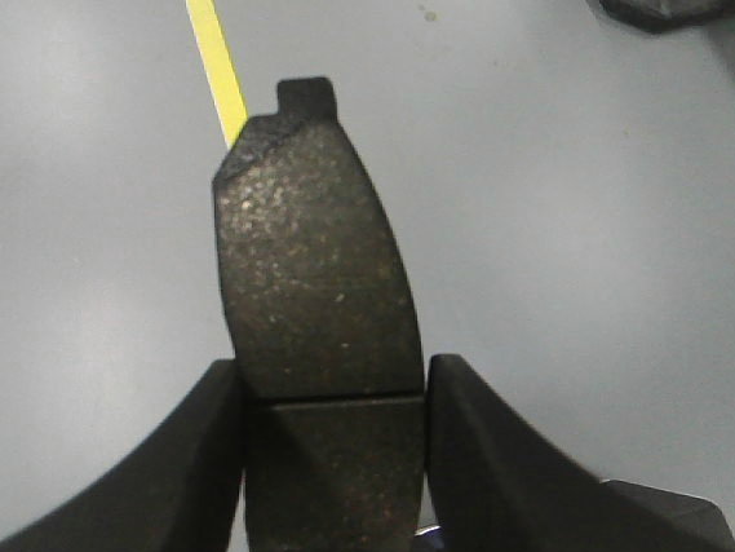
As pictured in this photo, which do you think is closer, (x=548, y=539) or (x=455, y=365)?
(x=548, y=539)

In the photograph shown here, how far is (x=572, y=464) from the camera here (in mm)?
83

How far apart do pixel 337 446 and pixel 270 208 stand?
0.041 m

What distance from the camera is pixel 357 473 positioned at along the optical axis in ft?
0.316

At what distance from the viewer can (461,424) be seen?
0.095 metres

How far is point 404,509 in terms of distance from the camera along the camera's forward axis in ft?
0.381

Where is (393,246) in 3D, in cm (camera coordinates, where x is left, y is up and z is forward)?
(-0.4, 0.5, 11.1)

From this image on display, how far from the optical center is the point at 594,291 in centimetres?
113.7

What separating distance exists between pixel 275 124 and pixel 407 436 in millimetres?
56

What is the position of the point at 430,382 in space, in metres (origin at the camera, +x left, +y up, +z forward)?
(-0.011, -0.018, 0.112)

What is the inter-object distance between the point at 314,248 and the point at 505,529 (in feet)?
0.183

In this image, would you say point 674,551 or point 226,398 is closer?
point 674,551

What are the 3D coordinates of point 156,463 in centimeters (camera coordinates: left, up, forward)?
(2.6, -2.3, 8.1)

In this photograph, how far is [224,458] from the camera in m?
0.086

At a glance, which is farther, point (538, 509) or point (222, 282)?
point (222, 282)

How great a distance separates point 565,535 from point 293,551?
64 mm

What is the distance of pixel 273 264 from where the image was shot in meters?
0.109

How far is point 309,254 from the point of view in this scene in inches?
4.29

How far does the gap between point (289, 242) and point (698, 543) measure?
7.0cm

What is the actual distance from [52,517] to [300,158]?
65mm

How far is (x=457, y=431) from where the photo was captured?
0.097 m
